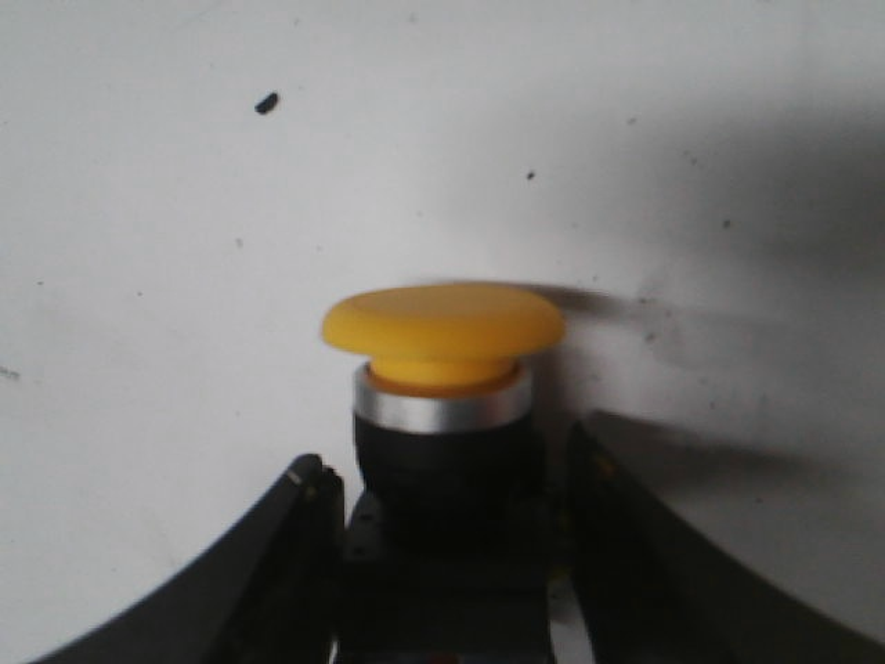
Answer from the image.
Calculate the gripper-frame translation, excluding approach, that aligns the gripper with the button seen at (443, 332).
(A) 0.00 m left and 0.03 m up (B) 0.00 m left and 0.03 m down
(A)
